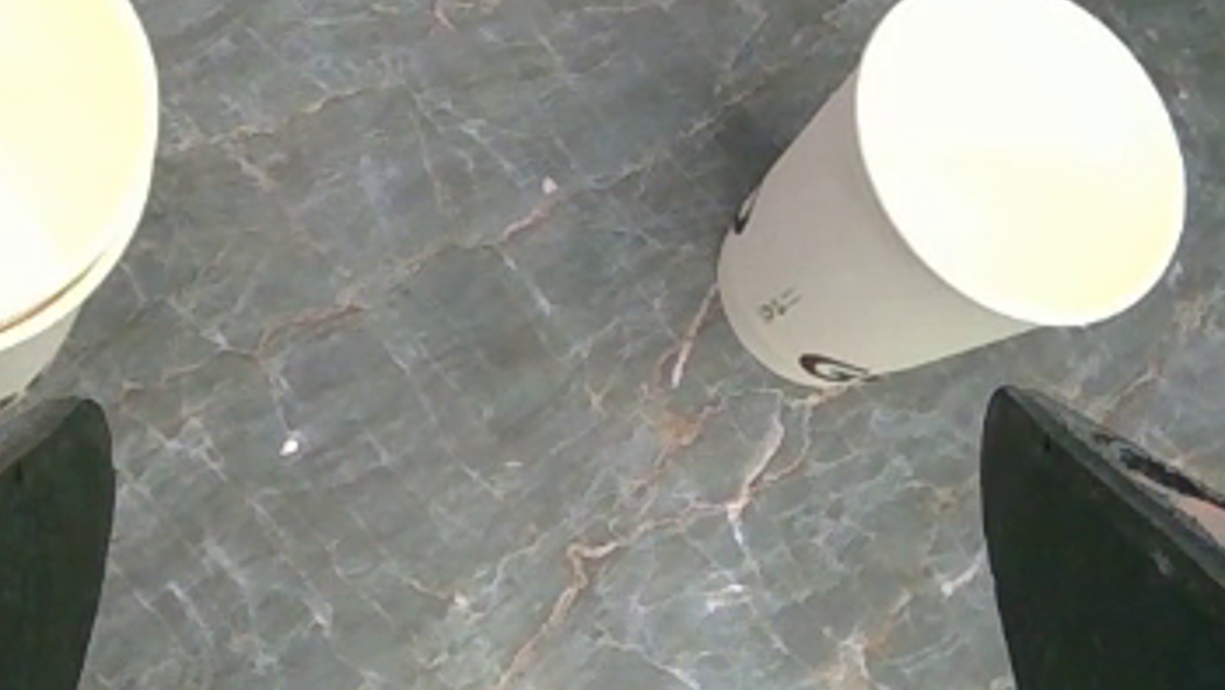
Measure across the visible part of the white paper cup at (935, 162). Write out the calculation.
Real size ≈ 8.2 cm
Opposite edges: (898, 6), (980, 346)
Apparent size = √((980 - 898)² + (346 - 6)²) = 350 px
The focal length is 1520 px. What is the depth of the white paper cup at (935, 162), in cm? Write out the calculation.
Depth = focal length × real size / apparent size = 1520 × 8.2 / 350 = 35.6 cm
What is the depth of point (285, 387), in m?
0.39
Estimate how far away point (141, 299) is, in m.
0.39
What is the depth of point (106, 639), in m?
0.35
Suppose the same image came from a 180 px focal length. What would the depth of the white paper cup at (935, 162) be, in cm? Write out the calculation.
Depth = focal length × real size / apparent size = 180 × 8.2 / 350 = 4.2 cm
